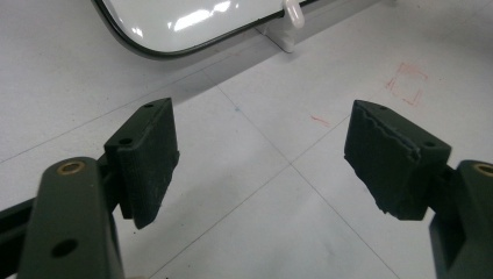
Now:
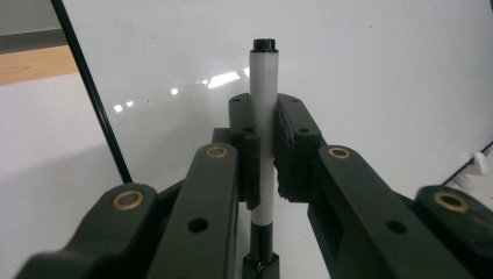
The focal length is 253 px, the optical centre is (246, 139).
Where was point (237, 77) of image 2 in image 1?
out of view
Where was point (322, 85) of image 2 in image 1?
out of view
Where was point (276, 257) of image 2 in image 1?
out of view
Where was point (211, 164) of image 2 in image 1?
on the gripper
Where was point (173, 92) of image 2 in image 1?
out of view
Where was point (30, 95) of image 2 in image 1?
out of view
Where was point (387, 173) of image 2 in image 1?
out of view
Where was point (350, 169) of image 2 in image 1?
on the gripper
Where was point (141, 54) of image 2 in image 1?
out of view
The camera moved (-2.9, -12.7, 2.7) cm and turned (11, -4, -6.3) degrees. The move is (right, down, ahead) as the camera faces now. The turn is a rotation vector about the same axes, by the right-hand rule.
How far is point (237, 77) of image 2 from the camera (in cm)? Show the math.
In image 1: out of view, so can't triangulate
Depth by eye ≈ 12.8 cm
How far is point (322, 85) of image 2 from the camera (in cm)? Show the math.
In image 1: out of view, so can't triangulate
Depth by eye ≈ 15.6 cm
